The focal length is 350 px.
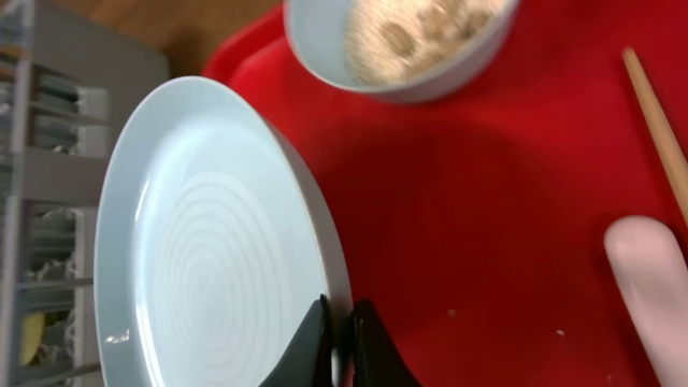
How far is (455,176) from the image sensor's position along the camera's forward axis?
0.587ft

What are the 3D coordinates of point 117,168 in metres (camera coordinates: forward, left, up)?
(0.175, 0.115, 0.013)

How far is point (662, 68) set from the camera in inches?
5.65

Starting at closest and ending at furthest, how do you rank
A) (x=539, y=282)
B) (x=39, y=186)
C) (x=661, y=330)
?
(x=661, y=330)
(x=539, y=282)
(x=39, y=186)

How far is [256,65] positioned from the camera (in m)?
0.264

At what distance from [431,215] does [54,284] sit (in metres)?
0.229

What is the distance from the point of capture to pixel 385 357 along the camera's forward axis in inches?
2.50

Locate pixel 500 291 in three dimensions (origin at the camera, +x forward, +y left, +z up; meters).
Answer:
(0.161, -0.072, -0.045)

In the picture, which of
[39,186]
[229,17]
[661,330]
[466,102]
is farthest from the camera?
[229,17]

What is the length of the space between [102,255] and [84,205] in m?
0.079

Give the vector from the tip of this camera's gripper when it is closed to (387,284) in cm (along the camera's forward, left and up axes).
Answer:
(9.3, -2.4, -1.5)

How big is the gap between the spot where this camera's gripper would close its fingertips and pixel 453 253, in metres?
0.096

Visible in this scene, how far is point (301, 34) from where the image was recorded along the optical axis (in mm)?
199

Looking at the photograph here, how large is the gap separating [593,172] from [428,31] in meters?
0.105

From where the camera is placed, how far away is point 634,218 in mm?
137

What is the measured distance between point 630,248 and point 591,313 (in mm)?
31

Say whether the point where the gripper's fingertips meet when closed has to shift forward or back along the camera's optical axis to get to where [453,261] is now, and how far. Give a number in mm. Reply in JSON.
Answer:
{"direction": "forward", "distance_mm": 78}

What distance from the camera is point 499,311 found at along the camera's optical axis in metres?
0.160

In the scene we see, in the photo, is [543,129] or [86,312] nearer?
[543,129]

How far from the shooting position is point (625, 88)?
14.9 cm

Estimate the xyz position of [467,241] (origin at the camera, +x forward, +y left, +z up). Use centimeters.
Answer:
(17.1, -6.0, -2.3)

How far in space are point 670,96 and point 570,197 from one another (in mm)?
54

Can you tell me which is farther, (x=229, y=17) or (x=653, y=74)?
(x=229, y=17)

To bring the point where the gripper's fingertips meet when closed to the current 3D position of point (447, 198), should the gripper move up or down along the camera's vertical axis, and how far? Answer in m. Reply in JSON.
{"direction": "up", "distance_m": 0.032}

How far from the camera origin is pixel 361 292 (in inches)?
7.65

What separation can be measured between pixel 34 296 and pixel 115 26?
32.2cm

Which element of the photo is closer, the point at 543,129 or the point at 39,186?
the point at 543,129
